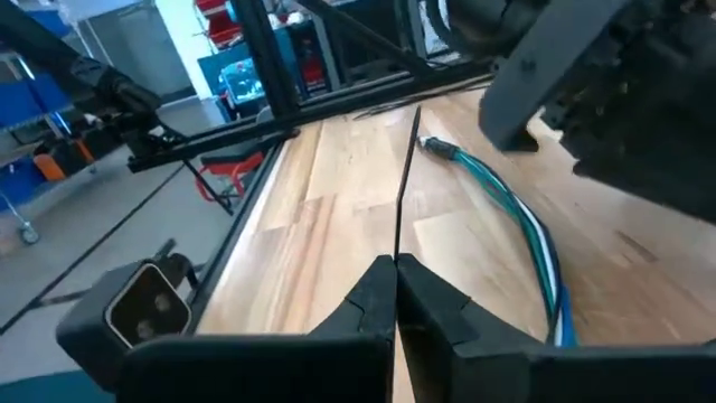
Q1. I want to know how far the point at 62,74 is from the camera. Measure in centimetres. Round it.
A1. 50 cm

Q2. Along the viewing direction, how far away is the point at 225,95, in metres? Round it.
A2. 2.36 m

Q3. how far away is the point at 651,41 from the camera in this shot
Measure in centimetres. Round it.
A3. 12 cm

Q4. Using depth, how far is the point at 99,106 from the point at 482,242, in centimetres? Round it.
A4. 59 cm

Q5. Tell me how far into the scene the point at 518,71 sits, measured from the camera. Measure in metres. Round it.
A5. 0.12 m

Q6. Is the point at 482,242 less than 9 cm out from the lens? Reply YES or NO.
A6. NO

